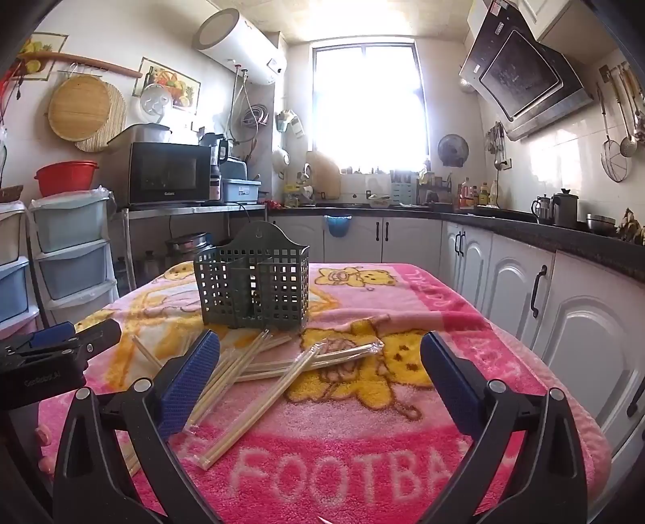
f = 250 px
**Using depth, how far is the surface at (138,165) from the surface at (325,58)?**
2.4 meters.

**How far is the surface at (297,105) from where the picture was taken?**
2.1 meters.

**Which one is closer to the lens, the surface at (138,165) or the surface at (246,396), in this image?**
The surface at (246,396).

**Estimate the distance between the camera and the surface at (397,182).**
2.0 meters.

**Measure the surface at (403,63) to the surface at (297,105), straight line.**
1.2 meters.

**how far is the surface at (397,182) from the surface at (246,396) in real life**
2.1 meters.

